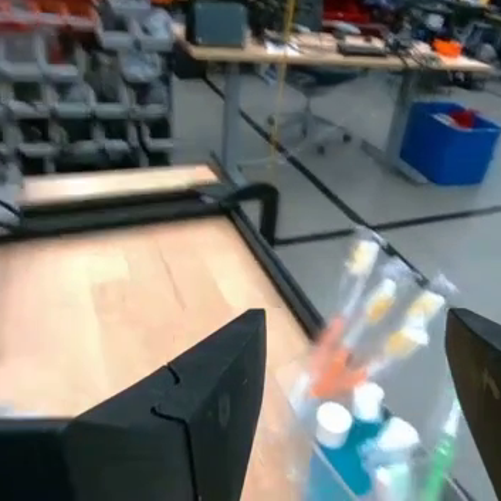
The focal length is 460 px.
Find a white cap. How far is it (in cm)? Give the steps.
Location: (332, 416)
Edges: (332, 448), (335, 404)
Apparent size = √((335 − 332)² + (448 − 404)²) = 44 px
Real size ≈ 3.0 cm
Distance = focal length × real size ÷ apparent size = 460 × 3.0 ÷ 44 = 31.4 cm
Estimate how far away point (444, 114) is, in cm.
316.0
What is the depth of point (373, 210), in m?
2.646
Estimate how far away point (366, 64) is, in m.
2.418
